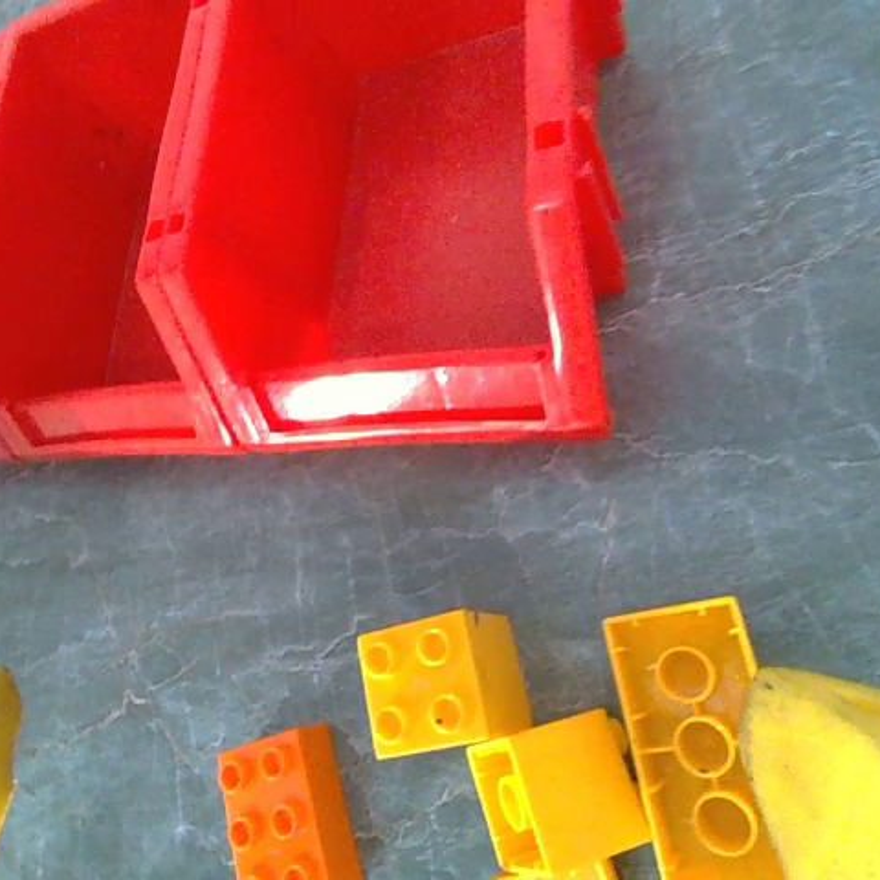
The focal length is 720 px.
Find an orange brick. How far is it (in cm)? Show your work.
Location: (281, 780)
Edge pixels: (228, 825), (344, 800)
Span in pixels = √((344 - 228)² + (825 - 800)²) = 119 px
True span ≈ 3.6 cm
Distance = focal length × true span / span in pixels = 720 × 3.6 / 119 = 21.8 cm
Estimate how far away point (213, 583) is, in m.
0.27
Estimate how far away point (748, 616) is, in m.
0.18
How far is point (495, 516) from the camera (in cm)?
22.5
